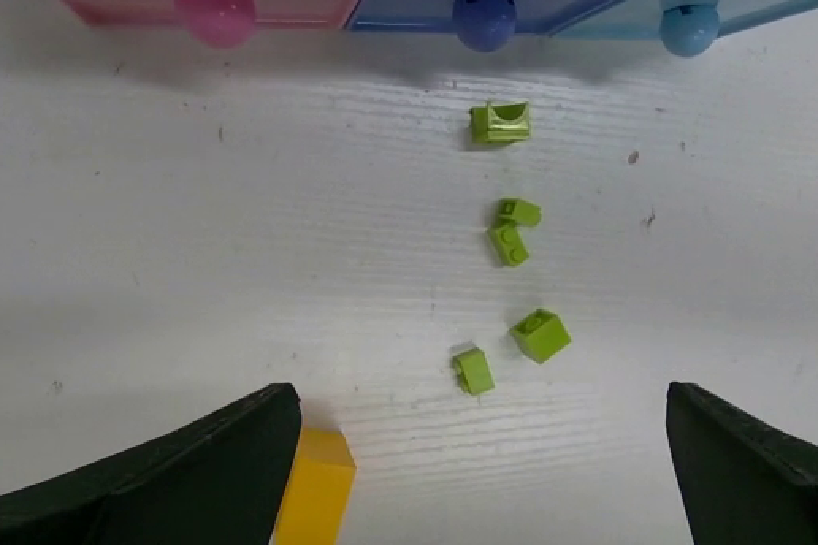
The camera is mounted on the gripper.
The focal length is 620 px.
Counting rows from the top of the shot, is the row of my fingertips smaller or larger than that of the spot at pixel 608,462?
smaller

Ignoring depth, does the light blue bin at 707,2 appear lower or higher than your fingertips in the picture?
higher

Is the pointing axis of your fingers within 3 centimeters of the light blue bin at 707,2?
no

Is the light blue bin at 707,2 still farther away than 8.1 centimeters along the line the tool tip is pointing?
yes

